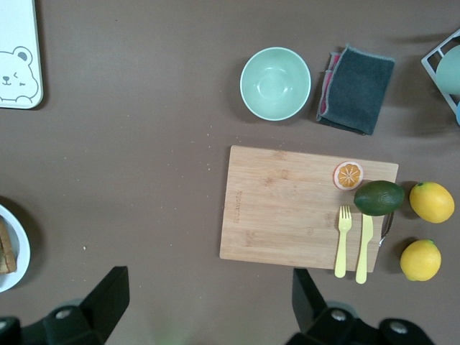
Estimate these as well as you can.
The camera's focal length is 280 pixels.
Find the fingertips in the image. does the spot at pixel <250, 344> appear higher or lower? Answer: The spot at pixel <250, 344> is lower in the image.
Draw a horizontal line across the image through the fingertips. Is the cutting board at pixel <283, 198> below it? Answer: No.
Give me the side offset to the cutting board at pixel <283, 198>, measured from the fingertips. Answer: I'd say 11.7 cm to the right.
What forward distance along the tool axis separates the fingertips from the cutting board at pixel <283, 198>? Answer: 38.7 cm from the fingertips.
